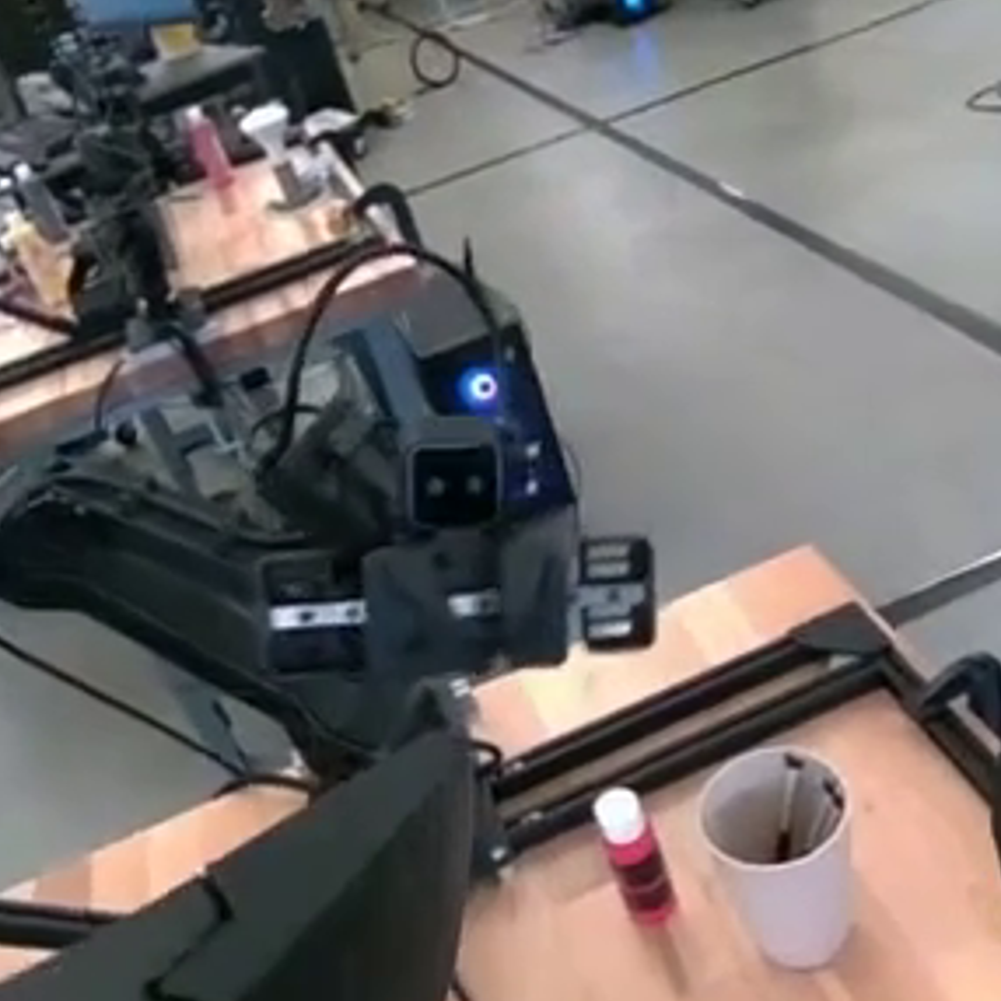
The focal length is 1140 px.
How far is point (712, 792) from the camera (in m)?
0.655
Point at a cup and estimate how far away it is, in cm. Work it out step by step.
Pixel: (771, 803)
Opposite edges: (772, 750), (782, 963)
Size in the image = √((782 - 772)² + (963 - 750)²) = 213 px
True size ≈ 12.8 cm
Depth = focal length × true size / size in the image = 1140 × 12.8 / 213 = 68.5 cm
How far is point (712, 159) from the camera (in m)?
4.355
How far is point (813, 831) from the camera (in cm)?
65.8
